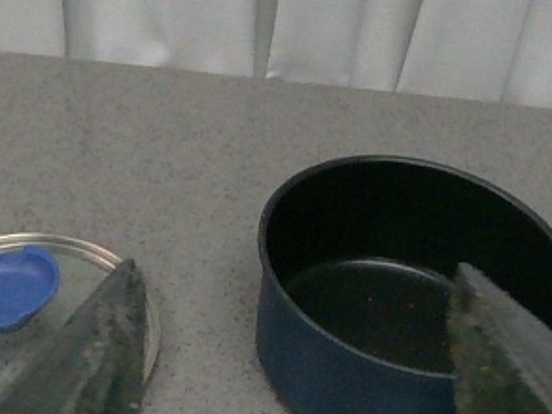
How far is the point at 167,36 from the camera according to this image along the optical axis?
700 mm

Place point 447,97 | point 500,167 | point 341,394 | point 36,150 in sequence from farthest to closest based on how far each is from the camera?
point 447,97, point 500,167, point 36,150, point 341,394

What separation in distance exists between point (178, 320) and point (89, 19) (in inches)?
14.20

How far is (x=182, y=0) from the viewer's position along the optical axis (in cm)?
67.1

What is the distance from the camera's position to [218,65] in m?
0.712

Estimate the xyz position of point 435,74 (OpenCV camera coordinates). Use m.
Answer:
(0.148, -0.125, 0.711)

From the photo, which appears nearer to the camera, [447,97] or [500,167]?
[500,167]

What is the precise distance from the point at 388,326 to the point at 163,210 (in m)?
0.181

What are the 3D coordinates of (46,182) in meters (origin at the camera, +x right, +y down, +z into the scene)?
(-0.174, -0.019, 0.561)

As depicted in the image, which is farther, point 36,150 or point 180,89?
point 180,89

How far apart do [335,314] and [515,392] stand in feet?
1.301

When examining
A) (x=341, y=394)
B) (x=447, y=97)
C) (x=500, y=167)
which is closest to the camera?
(x=341, y=394)

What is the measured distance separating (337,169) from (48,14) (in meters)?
0.371

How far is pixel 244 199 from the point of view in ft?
1.863

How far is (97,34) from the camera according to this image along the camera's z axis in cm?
70.9

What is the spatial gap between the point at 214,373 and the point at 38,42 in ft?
1.365

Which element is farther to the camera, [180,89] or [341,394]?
[180,89]

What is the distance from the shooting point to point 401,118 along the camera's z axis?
2.252 ft

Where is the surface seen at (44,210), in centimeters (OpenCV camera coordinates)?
(-16.7, 0.3, 53.5)

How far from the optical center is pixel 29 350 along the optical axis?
43.4 cm

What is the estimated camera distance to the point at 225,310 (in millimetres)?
476

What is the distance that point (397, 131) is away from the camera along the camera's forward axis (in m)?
0.669

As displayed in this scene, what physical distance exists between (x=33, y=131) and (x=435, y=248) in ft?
1.099
